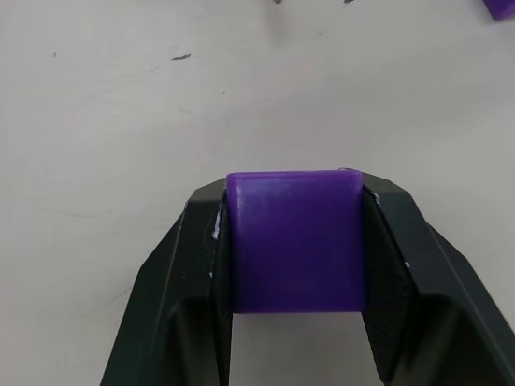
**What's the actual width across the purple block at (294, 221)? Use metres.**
~0.027 m

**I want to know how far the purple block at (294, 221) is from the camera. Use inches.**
~3.0 in

